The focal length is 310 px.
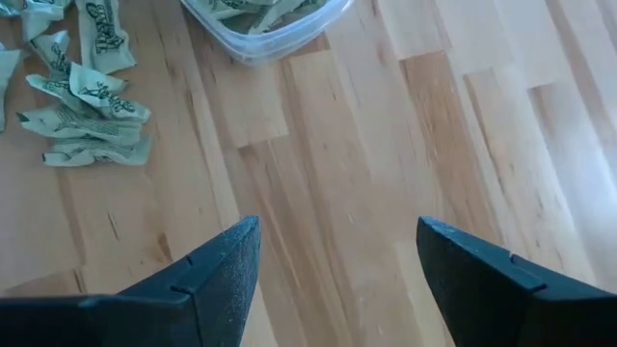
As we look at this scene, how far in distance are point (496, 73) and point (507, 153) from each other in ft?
0.196

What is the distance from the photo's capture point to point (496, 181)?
0.217m

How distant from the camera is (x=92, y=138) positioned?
0.176m

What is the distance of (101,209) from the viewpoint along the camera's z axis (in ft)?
0.595

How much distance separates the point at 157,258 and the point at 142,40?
137mm

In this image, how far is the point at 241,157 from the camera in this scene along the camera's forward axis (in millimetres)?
196

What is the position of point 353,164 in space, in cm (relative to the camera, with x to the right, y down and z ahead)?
(2.8, -0.7, 20.5)

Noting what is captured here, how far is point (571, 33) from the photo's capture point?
0.788ft

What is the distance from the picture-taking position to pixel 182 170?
0.190 metres

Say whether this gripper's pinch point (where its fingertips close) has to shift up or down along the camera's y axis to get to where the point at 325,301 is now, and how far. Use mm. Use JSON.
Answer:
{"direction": "down", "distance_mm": 60}

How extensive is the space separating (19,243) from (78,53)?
0.116 metres

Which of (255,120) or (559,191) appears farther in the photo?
(559,191)

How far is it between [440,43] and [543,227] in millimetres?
150

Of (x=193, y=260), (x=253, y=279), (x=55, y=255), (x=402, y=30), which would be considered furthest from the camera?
(x=402, y=30)

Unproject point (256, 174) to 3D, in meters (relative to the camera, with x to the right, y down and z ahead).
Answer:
(-0.034, 0.000, 0.196)

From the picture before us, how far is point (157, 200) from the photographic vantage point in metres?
0.186

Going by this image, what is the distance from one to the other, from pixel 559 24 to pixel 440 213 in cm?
18.0

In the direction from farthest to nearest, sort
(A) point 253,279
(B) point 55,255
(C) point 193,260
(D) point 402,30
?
(D) point 402,30
(B) point 55,255
(A) point 253,279
(C) point 193,260

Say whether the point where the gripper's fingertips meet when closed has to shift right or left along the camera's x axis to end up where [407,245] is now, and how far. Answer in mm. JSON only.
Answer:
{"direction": "right", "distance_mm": 52}

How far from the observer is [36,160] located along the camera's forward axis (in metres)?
0.180

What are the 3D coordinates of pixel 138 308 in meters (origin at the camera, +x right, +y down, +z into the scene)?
(-0.024, 0.019, 0.043)

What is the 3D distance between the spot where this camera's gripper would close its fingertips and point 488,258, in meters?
0.048

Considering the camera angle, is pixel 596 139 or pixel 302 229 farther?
pixel 596 139

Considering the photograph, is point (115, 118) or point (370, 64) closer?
point (115, 118)

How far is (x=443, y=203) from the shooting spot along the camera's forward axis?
0.691 ft

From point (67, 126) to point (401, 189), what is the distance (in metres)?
0.202

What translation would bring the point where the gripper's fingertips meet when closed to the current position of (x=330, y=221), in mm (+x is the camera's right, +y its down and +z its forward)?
(2, 11, 90)
